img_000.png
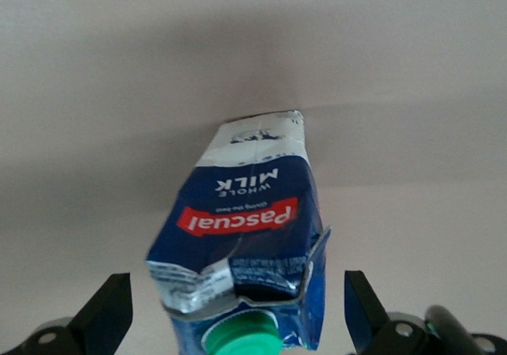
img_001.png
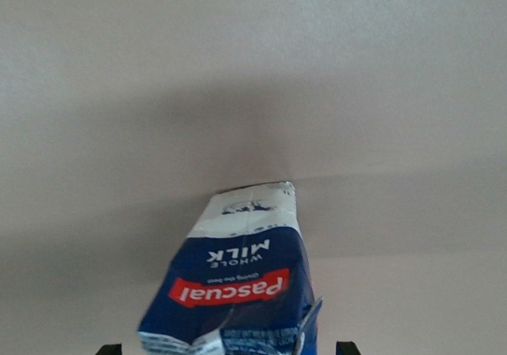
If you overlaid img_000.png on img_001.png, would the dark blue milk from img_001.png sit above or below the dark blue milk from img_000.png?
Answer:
below
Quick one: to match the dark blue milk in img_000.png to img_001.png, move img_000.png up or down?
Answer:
down
